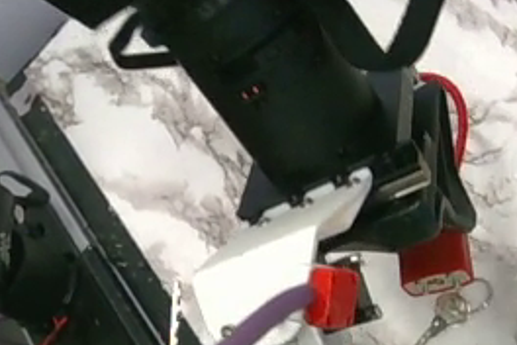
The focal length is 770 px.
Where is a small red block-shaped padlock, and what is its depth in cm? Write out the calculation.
Position in the image: (437, 265)
Endpoints: (400, 270), (471, 256)
Apparent span = sqrt((471 - 400)^2 + (270 - 256)^2) = 72 px
Physical span ≈ 3.3 cm
Depth = focal length * physical span / apparent span = 770 * 3.3 / 72 = 35.3 cm
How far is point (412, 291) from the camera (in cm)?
37.4
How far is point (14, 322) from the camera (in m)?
0.62
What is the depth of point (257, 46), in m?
0.27
